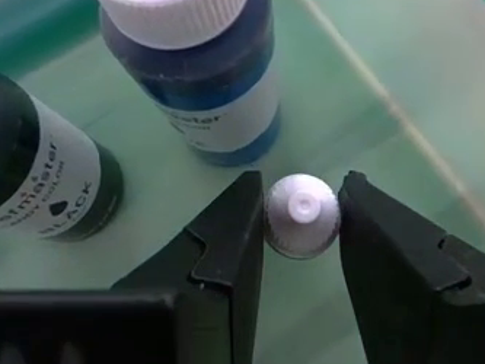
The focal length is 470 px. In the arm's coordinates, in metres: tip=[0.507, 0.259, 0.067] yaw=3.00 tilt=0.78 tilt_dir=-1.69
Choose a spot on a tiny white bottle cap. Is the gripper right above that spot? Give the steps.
Tiny white bottle cap: at (302, 206)
Going straight down, the gripper lands at: (309, 198)
Error right in the picture ≈ -0.002 m
Error up in the picture ≈ -0.004 m
Picture right, in the arm's axes = (cos(yaw), sin(yaw)) = (cos(3.00), sin(3.00)) = (-0.990, 0.141)
Picture up, in the arm's axes = (-sin(yaw), cos(yaw)) = (-0.141, -0.990)
Move = error right × picture right + error up × picture up = -0.002 × (-0.990, 0.141) + (-0.004) × (-0.141, -0.990) = (0.003, 0.004) m
Goal = tip + move = (0.507, 0.259) + (0.003, 0.004) = (0.510, 0.263) m
Length of the move = √(0.003² + 0.004²) = 0.005 m
Lined up (within 0.02 m)? 0.005 < 0.02, so yes
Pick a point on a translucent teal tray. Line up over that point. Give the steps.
Translucent teal tray: at (431, 104)
Going straight down, the gripper lands at: (309, 198)
Error right in the picture ≈ 0.046 m
Error up in the picture ≈ 0.043 m
Picture right, in the arm's axes = (cos(yaw), sin(yaw)) = (cos(3.00), sin(3.00)) = (-0.990, 0.141)
Picture up, in the arm's axes = (-sin(yaw), cos(yaw)) = (-0.141, -0.990)
Move = error right × picture right + error up × picture up = 0.046 × (-0.990, 0.141) + 0.043 × (-0.141, -0.990) = (-0.052, -0.036) m
Goal = tip + move = (0.507, 0.259) + (-0.052, -0.036) = (0.455, 0.223) m
Length of the move = √((-0.052)² + (-0.036)²) = 0.063 m
Already lined up (within 0.02 m)? 0.063 ≥ 0.02, so no
